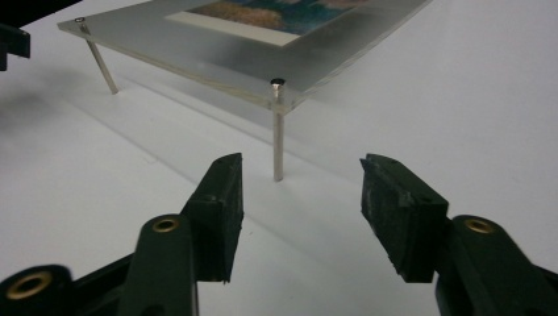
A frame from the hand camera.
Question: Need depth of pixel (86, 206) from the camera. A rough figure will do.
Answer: Somewhere near 8 inches.

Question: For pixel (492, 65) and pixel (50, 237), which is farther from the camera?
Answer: Pixel (492, 65).

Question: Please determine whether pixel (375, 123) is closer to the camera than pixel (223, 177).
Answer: Nope.

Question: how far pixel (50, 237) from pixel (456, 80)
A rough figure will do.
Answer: Roughly 12 inches in a straight line.

